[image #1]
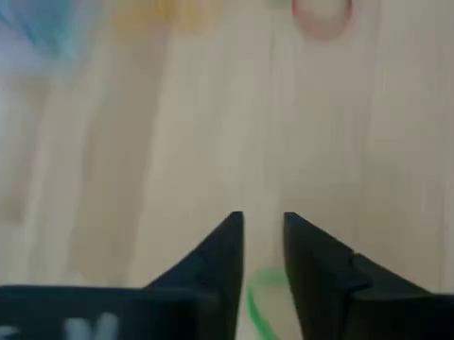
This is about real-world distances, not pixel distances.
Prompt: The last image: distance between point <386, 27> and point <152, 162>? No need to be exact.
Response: Point <386, 27> and point <152, 162> sit about 17 centimetres from each other.

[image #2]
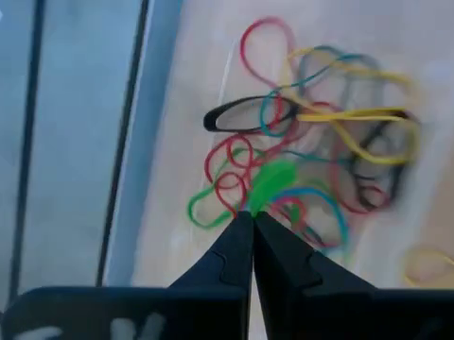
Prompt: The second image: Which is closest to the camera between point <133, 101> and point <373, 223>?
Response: Of point <133, 101> and point <373, 223>, the lower depth value goes to point <373, 223>.

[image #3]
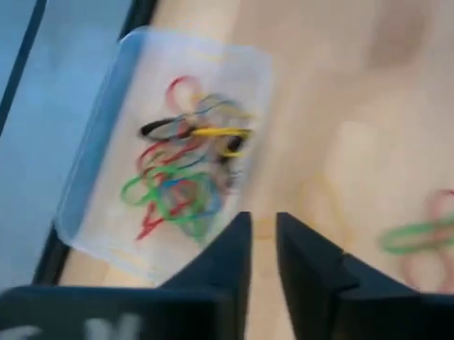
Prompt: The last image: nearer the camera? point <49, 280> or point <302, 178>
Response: The nearer to the camera, of point <49, 280> and point <302, 178>, is point <302, 178>.

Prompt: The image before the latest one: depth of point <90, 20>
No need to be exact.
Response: The distance from the camera to point <90, 20> is 25 centimetres.

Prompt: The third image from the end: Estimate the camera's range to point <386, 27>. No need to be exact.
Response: Point <386, 27> appears at a camera distance of 19 centimetres.

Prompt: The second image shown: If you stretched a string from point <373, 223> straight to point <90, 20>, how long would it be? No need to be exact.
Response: Point <373, 223> and point <90, 20> are 26 centimetres apart.

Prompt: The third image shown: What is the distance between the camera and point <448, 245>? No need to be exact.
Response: The depth of point <448, 245> is 25 centimetres.

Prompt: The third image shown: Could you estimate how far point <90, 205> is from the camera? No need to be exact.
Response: Seen from the camera, point <90, 205> lies at a depth of 34 centimetres.

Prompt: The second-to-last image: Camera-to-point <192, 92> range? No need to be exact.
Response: From where the picture was taken, point <192, 92> is about 22 centimetres away.

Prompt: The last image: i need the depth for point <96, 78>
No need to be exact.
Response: The distance from the camera to point <96, 78> is 40 centimetres.

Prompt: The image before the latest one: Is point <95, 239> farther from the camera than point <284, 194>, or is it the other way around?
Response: Out of point <95, 239> and point <284, 194>, the one further from the camera is point <95, 239>.

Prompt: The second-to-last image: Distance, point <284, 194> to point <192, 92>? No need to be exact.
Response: The 3D distance between point <284, 194> and point <192, 92> comes to 10 centimetres.

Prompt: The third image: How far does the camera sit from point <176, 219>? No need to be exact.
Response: The distance between the lens and point <176, 219> is 31 centimetres.

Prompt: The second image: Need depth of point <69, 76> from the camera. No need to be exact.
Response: Point <69, 76> is at a depth of 26 centimetres.

